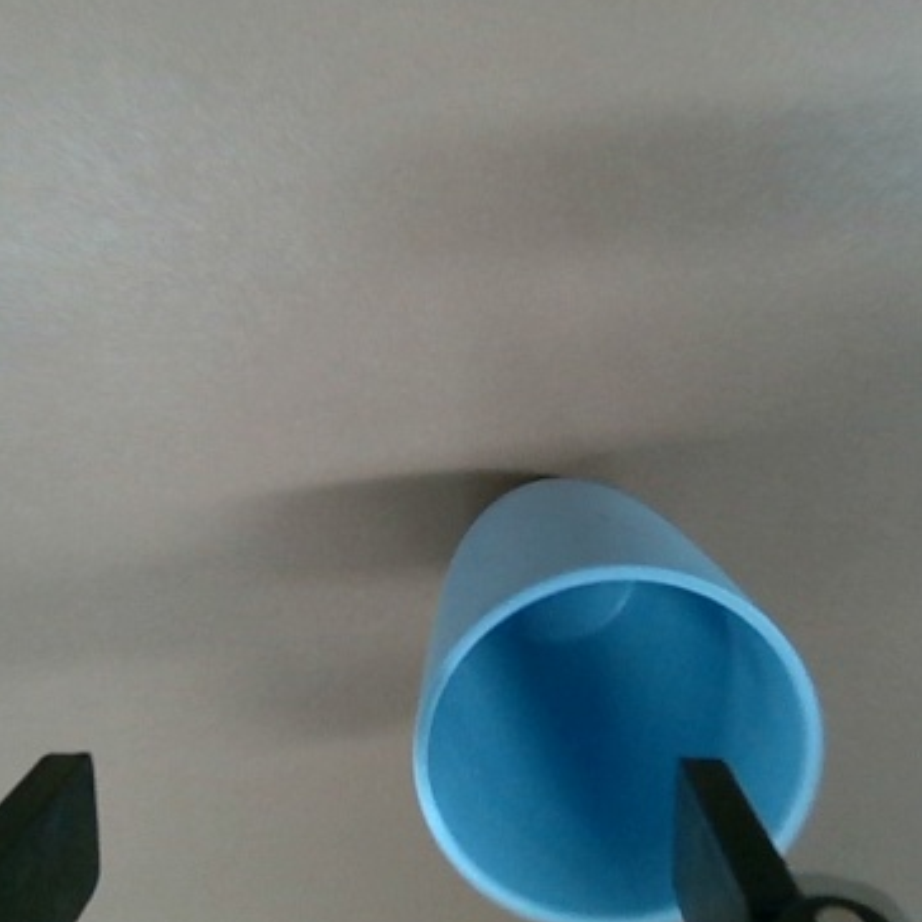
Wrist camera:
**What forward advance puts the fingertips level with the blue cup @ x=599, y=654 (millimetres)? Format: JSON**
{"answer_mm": 112}

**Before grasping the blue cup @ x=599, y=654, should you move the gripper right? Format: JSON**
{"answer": true}

